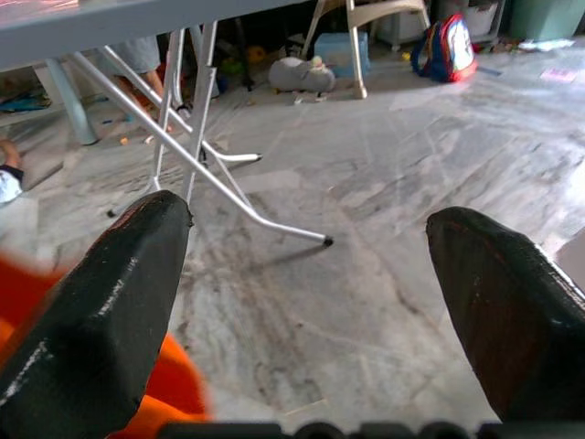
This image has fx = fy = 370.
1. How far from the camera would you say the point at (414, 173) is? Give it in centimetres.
approximately 136.5 cm
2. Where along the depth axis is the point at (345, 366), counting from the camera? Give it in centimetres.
approximately 87.7 cm
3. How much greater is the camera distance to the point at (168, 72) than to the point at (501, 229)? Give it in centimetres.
approximately 97.6 cm
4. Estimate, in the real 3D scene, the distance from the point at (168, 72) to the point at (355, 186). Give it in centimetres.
approximately 71.5 cm
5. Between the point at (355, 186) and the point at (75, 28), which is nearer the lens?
the point at (75, 28)
